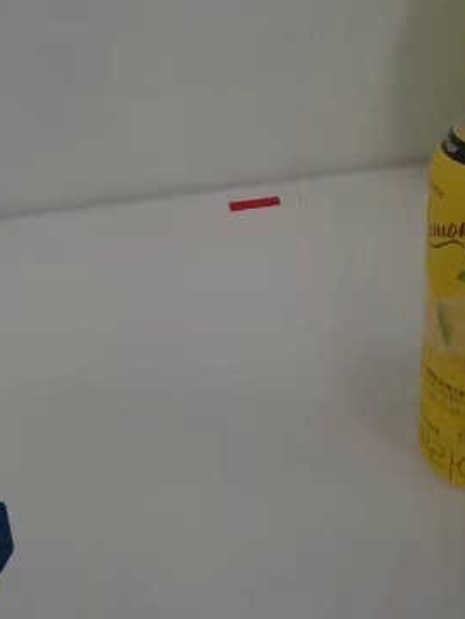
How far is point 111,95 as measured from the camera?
605 mm

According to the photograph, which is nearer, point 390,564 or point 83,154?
point 390,564

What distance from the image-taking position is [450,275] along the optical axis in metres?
0.26

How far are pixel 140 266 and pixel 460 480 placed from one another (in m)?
0.33

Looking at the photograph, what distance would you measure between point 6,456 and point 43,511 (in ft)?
0.19

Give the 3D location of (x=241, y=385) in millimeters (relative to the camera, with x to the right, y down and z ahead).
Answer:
(6, 47, 416)

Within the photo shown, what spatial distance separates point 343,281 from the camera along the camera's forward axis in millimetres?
495

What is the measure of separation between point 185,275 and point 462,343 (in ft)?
0.98

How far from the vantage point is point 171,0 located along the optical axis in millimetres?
560

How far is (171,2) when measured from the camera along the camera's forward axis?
1.839ft

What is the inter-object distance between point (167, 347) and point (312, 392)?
11.3 centimetres

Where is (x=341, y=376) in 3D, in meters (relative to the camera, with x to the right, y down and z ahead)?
(0.067, 0.041, 0.407)

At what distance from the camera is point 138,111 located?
2.008 ft

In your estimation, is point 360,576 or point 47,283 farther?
point 47,283

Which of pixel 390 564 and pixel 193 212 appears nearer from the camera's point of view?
pixel 390 564

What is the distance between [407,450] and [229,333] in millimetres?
160

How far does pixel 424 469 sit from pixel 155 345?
20.6 centimetres

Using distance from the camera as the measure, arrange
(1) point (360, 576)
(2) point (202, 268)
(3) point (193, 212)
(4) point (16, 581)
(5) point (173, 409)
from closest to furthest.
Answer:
1. (1) point (360, 576)
2. (4) point (16, 581)
3. (5) point (173, 409)
4. (2) point (202, 268)
5. (3) point (193, 212)

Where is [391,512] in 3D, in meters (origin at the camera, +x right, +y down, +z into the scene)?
(0.076, 0.096, 0.315)

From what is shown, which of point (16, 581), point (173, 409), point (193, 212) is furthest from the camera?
point (193, 212)

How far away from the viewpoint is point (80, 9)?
564 millimetres

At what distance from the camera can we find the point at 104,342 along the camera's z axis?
48.0 cm

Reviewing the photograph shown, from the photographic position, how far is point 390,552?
0.970ft
